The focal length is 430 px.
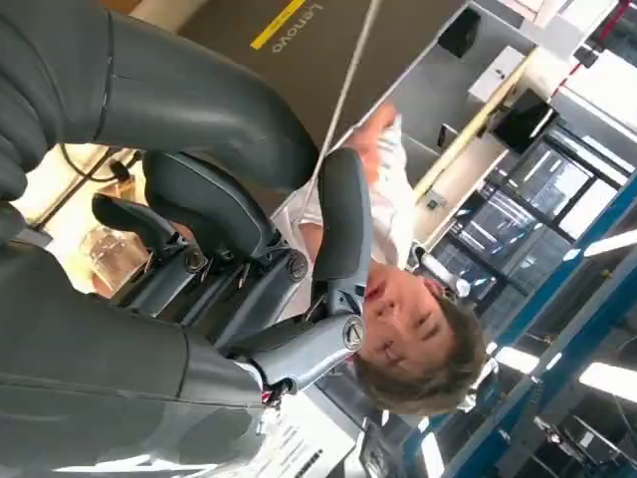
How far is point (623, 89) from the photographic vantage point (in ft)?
15.441

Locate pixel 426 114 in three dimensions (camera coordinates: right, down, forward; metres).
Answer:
(0.666, -0.770, 2.651)

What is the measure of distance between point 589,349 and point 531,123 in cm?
191.8

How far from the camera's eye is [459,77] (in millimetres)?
2627

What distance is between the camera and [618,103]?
4.728m

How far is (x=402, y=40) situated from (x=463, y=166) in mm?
2763

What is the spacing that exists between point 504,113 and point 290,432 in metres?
4.498

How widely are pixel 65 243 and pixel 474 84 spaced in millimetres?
2553

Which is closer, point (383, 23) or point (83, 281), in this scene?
point (383, 23)

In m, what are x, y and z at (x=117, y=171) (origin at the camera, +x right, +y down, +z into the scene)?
(-0.237, -0.079, 0.509)

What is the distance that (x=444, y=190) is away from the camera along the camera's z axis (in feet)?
9.615

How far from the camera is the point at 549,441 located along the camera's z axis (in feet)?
6.324

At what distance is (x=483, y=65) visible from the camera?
2610 millimetres

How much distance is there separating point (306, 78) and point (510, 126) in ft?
9.431

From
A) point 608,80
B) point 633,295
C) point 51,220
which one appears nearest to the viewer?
point 51,220

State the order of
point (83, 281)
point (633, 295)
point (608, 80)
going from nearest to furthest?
point (83, 281) < point (633, 295) < point (608, 80)

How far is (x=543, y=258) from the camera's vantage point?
5.411 m

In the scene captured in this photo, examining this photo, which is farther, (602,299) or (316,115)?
(602,299)

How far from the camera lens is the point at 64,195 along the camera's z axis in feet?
1.603

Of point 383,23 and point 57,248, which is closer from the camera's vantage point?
point 383,23

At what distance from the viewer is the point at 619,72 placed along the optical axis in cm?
471.9

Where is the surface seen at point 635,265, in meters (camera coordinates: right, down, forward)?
(2.551, 0.212, 3.410)

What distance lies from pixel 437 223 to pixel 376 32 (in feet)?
8.793
